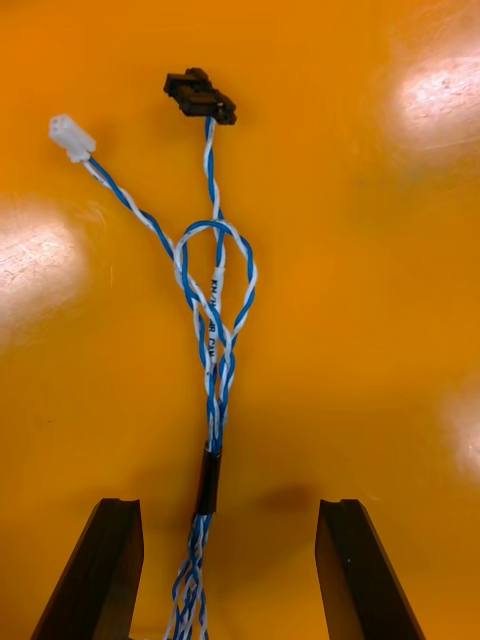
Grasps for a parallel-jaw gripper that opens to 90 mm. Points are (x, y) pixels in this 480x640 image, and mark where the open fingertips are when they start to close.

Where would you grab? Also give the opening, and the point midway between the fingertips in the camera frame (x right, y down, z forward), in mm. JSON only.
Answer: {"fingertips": [[150, 160], [255, 49]], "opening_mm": 31, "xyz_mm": [-6, -45, 83]}

